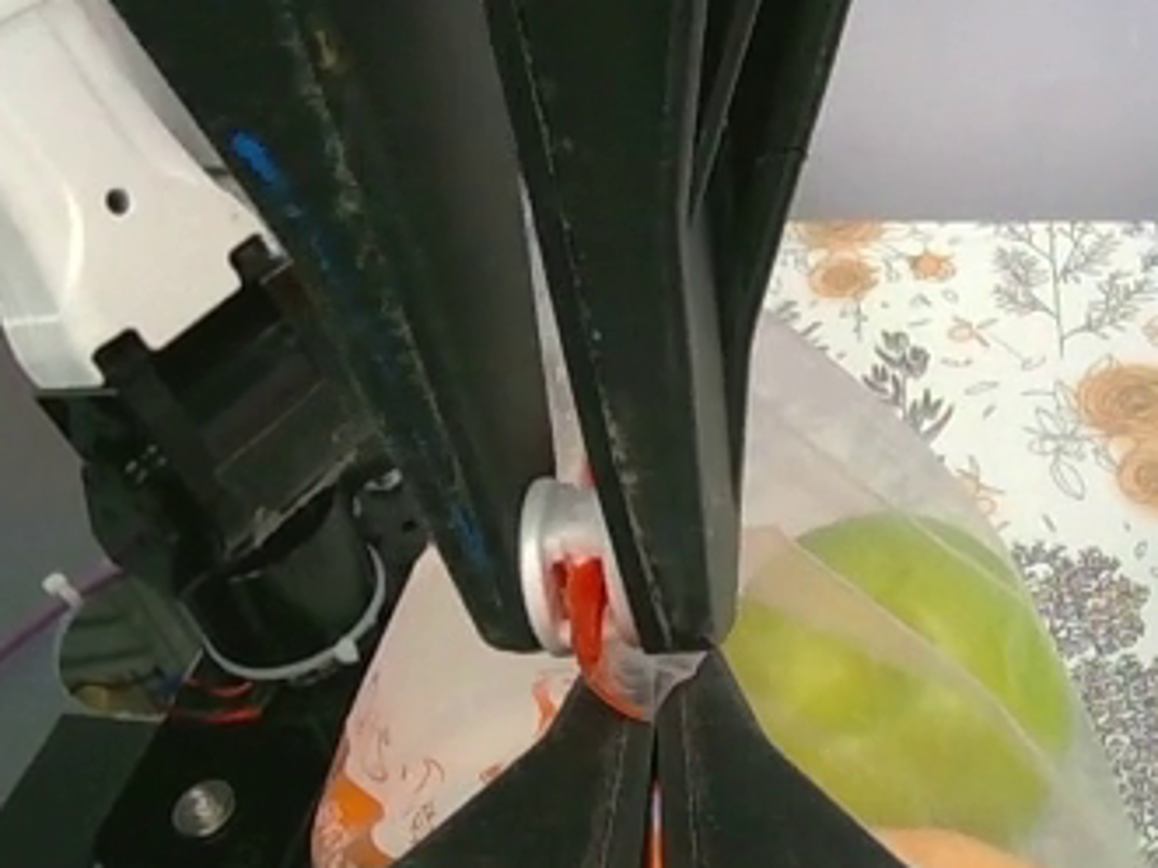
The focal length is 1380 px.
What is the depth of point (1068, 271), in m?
0.57
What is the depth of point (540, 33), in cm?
8.9
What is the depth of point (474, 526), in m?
0.11
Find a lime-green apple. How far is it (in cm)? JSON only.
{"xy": [907, 743], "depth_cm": 23.9}
